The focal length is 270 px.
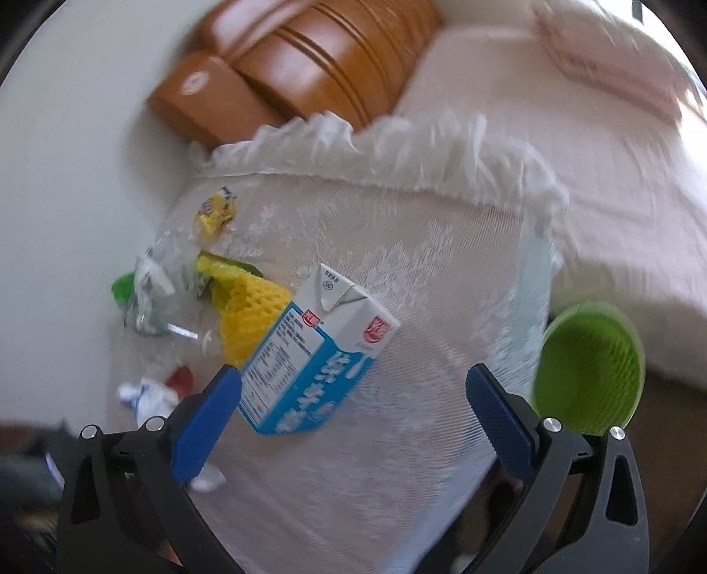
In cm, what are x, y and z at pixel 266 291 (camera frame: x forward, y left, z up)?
(19.6, 6.4, 0.0)

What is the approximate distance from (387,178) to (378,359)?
0.527ft

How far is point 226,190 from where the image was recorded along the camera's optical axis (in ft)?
0.98

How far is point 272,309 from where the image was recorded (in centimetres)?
19.0

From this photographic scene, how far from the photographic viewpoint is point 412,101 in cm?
70.0

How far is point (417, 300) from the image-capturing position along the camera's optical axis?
0.637 ft

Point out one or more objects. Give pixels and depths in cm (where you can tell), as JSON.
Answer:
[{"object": "blue-and-white milk carton", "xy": [318, 353], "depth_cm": 14.2}, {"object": "green bin", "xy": [588, 367]}]

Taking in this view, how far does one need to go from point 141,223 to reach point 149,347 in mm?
257

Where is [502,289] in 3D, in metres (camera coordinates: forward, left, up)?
(0.173, -0.106, 0.001)

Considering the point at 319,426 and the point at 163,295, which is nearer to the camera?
the point at 319,426

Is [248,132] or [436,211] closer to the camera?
[436,211]

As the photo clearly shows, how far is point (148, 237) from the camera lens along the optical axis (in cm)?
42.9

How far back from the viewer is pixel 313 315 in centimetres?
15.0

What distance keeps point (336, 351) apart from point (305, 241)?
139mm

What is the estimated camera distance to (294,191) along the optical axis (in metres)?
0.29

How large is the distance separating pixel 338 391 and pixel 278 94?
20.70 inches

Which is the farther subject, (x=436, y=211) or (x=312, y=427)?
(x=436, y=211)

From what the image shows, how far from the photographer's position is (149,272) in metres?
0.25
